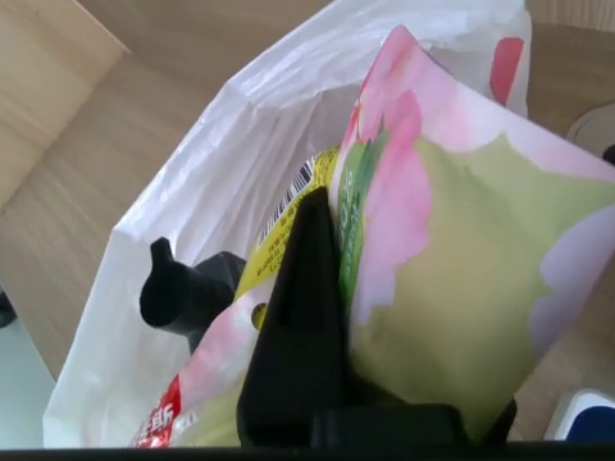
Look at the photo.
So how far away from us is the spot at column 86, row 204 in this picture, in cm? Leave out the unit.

45.6

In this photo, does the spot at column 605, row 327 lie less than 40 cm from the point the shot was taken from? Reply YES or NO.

YES

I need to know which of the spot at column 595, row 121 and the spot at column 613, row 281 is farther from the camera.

spot at column 595, row 121

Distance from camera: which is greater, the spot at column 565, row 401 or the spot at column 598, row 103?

spot at column 598, row 103

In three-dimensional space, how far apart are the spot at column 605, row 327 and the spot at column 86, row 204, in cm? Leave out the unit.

46.9

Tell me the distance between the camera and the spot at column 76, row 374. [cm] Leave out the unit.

26.9

